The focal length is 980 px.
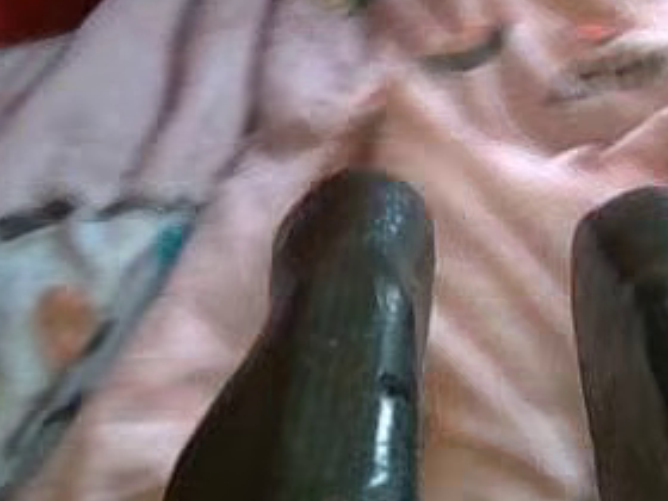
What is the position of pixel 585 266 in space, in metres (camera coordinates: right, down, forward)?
(0.026, 0.002, 0.097)

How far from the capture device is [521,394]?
34.4 cm

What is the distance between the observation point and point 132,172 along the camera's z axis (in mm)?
457

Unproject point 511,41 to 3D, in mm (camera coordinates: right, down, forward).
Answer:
(95, -110, 504)

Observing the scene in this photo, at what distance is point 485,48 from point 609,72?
67 mm

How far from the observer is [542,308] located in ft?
1.19

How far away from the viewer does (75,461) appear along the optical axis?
13.85 inches

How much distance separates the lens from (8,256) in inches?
15.67

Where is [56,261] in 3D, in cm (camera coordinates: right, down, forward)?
(-11.1, 0.4, 40.6)

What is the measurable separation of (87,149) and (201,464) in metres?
0.40

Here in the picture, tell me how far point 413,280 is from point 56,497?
0.937 ft

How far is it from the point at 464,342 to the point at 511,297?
0.092 feet

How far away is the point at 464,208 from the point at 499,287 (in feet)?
0.13

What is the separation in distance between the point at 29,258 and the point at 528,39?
273mm

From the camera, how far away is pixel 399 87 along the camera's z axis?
1.496 feet

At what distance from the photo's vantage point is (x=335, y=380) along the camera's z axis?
0.07 meters

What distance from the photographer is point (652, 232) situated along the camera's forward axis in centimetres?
8.6

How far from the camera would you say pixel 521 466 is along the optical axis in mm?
334
